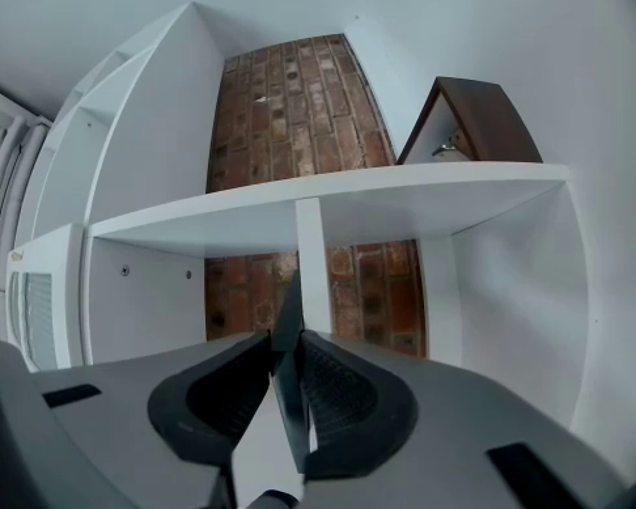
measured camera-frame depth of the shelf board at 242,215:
5 inches
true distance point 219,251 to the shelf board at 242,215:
7 inches
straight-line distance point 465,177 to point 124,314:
14 inches
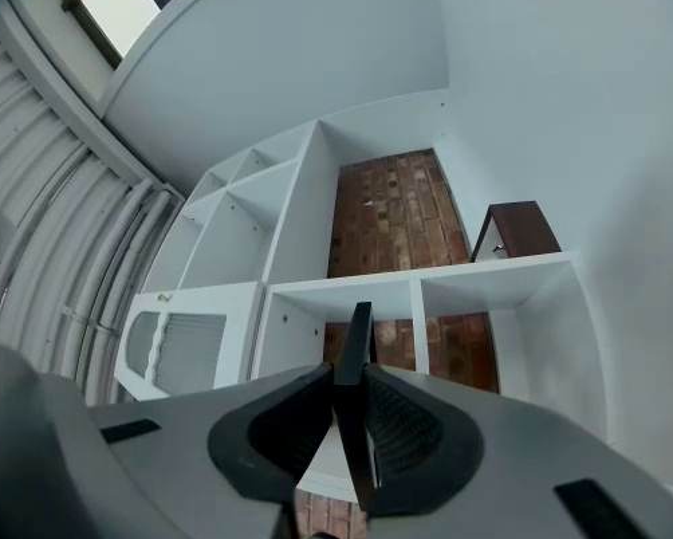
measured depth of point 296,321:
16 inches
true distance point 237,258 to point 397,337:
23 inches
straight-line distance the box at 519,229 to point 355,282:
11 inches
